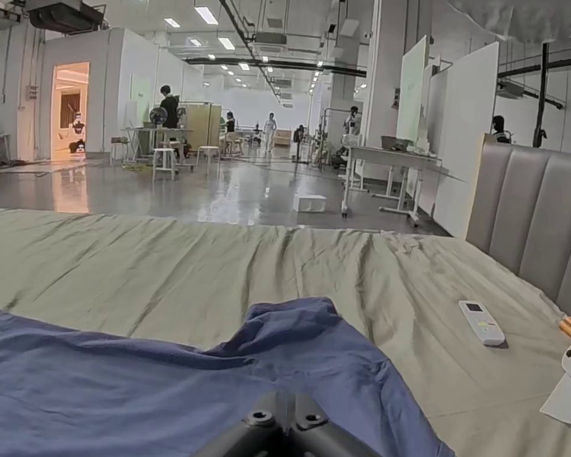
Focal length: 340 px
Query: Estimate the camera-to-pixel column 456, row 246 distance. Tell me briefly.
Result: Looks like 97.8 centimeters.
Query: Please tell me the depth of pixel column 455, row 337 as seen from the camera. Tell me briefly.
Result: Somewhere near 48.6 centimeters.
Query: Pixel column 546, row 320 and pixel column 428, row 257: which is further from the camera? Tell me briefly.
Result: Pixel column 428, row 257 lies farther out.
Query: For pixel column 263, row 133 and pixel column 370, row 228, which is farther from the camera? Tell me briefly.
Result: Pixel column 263, row 133 is deeper.
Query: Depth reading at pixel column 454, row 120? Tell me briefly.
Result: Maybe 297.5 centimeters.
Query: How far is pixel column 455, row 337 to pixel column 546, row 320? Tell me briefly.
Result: ~26.8 centimeters
